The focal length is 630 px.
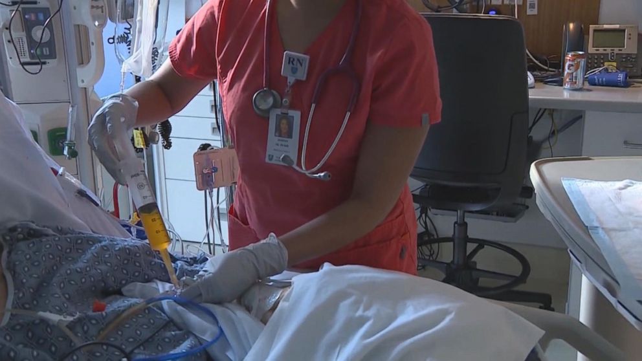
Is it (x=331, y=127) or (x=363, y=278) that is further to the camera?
(x=331, y=127)

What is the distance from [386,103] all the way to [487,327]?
19.6 inches

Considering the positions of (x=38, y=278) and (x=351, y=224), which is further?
(x=351, y=224)

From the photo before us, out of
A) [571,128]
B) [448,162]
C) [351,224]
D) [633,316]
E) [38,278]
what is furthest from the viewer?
[571,128]

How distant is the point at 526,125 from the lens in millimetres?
1968

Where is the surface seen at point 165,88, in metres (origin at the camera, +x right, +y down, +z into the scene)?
(-0.34, -0.20, 1.37)

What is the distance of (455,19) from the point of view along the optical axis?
189 centimetres

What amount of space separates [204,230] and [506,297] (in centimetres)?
141

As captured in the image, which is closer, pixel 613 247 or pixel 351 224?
pixel 613 247

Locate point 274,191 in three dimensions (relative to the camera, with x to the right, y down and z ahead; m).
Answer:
(-0.09, 0.02, 1.19)

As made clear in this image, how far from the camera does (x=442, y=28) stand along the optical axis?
192cm

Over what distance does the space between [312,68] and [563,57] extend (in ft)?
5.61

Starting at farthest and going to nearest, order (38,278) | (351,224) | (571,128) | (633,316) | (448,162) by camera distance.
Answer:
(571,128) → (448,162) → (351,224) → (38,278) → (633,316)

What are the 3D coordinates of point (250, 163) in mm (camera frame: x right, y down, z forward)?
(-133, -32, 1195)

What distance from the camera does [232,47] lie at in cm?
122

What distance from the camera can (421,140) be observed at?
3.69ft

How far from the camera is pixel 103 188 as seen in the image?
1941 mm

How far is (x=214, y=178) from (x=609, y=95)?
1.29m

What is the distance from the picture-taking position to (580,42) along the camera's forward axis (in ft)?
8.03

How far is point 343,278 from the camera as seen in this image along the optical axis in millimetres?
803

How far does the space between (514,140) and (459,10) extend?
2.91 ft

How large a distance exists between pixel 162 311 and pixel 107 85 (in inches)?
70.3

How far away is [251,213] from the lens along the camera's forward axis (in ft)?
4.07
